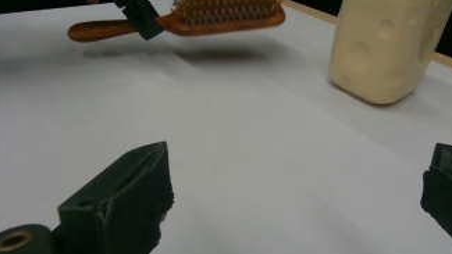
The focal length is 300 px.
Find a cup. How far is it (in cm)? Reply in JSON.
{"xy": [397, 6], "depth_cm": 24.7}
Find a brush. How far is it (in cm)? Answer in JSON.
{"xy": [223, 6], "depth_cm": 31.8}
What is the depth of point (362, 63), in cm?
29.2
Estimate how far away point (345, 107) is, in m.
0.307
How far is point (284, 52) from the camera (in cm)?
40.7
